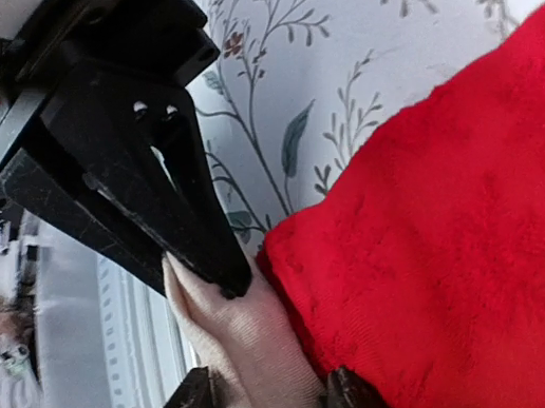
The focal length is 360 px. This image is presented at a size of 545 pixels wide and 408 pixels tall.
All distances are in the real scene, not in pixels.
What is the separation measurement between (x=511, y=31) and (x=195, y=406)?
12.4cm

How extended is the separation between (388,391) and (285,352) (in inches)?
1.25

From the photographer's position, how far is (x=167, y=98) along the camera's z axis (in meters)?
0.113

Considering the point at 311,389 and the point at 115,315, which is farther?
the point at 115,315

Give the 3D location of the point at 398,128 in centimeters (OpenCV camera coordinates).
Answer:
(3.4, -2.0, 9.1)

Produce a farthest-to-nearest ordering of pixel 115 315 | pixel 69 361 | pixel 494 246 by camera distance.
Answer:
pixel 69 361 → pixel 115 315 → pixel 494 246

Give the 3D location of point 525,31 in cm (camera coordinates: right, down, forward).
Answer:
(6.6, -4.4, 7.0)

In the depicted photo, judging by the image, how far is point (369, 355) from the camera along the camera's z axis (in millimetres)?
82

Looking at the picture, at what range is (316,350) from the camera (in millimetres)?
96

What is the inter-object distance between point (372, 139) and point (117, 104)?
2.68 inches

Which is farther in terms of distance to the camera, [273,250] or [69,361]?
[69,361]

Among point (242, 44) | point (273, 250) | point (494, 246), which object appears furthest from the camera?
point (242, 44)

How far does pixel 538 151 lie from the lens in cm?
6.3

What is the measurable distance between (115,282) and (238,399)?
176 millimetres

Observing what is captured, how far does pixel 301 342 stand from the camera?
10.1 centimetres

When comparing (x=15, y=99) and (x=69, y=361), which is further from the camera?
(x=69, y=361)

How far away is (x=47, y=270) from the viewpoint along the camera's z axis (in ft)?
1.523

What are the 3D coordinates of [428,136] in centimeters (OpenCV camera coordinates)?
(3.9, -1.7, 8.4)

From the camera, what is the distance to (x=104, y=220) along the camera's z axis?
0.316 feet

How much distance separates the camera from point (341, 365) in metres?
0.088

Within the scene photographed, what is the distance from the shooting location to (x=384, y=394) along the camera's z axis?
76 mm

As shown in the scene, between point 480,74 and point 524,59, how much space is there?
0.51 inches

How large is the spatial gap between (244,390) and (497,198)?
7.7 cm
